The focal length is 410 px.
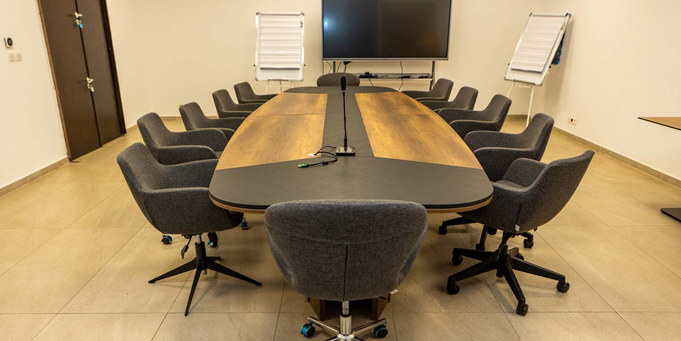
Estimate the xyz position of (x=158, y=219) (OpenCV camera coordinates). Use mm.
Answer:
(-923, 247, 2072)

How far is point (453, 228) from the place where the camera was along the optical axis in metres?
3.22

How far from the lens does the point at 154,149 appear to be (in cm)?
285

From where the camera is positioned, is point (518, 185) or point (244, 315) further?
point (518, 185)

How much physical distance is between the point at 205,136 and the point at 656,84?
180 inches

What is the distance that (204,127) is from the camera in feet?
12.5

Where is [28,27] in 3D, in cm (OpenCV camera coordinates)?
(-317, -145, 416)

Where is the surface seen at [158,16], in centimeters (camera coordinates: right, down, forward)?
(-297, -252, 669)

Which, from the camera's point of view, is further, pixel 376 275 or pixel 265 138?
pixel 265 138

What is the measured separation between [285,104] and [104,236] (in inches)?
76.9

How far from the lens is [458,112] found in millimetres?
4148

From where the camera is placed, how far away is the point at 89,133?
17.2 feet

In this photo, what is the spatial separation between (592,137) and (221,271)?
17.0ft

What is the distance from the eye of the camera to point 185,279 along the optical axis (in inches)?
101

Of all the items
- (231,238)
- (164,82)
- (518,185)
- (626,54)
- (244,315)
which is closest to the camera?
(244,315)

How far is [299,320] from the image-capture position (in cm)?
216

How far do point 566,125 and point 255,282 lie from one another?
553 cm

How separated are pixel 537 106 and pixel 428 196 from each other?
6.23m

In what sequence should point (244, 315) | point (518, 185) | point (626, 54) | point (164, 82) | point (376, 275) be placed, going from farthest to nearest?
point (164, 82)
point (626, 54)
point (518, 185)
point (244, 315)
point (376, 275)

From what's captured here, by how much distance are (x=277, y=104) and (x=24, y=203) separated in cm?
240

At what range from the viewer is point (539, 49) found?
5945 mm

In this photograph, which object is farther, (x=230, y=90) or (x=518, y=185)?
(x=230, y=90)

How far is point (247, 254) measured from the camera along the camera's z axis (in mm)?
2852
